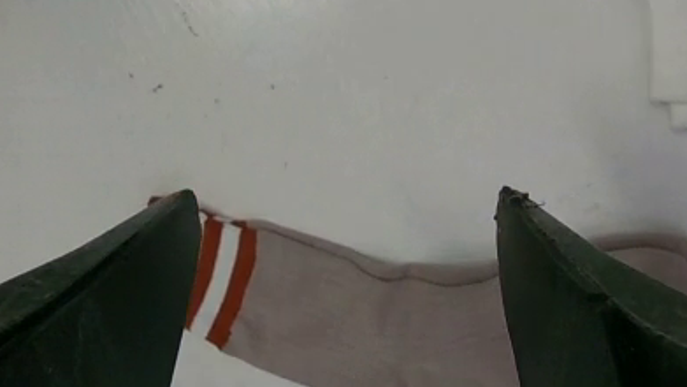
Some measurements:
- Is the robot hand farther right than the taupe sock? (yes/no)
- No
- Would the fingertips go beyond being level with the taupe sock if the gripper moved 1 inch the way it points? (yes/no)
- No
